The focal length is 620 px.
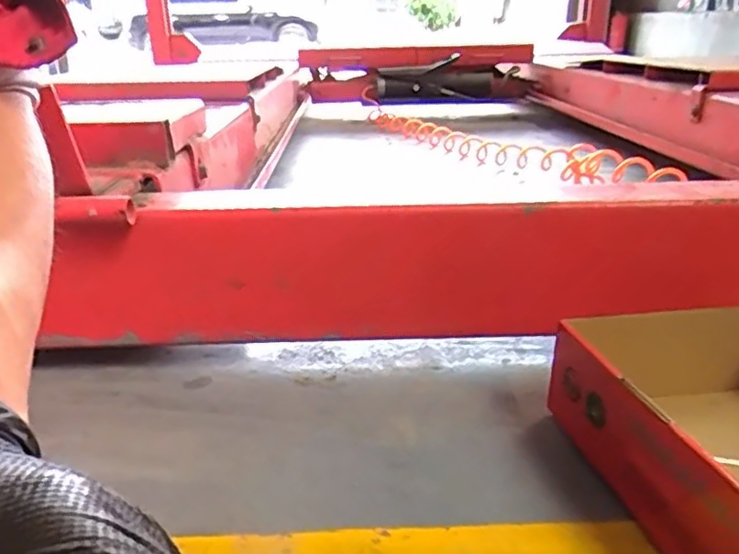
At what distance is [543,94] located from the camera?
2149 millimetres

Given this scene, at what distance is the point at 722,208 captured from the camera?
24.39 inches

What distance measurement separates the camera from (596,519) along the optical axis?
460 mm

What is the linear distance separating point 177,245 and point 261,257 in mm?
89

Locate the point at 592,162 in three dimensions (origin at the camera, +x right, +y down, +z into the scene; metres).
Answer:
(0.454, -0.232, 1.271)

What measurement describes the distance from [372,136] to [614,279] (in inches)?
58.66

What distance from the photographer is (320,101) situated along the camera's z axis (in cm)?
230.0

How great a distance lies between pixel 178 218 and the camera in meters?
0.630

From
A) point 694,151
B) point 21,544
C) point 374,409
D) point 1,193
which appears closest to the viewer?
point 21,544

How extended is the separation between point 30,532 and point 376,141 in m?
1.972

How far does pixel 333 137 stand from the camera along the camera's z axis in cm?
208.6

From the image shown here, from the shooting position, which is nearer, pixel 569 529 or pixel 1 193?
pixel 1 193

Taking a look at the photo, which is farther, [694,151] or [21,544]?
[694,151]

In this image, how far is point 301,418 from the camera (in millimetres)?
589

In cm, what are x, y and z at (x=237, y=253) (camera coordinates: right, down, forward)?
(-13.5, -2.4, 63.3)

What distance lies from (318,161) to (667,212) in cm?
158.5

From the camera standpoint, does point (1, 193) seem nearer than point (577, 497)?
Yes

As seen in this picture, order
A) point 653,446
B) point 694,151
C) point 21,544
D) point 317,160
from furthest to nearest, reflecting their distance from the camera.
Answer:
point 317,160 > point 694,151 > point 653,446 > point 21,544

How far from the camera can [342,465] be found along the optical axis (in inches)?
20.80

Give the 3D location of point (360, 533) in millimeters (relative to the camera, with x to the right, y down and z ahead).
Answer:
(-6, 186, 451)

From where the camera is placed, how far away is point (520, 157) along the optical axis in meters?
1.471

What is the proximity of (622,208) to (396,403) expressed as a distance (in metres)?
0.293

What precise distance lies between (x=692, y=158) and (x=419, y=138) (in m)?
0.812
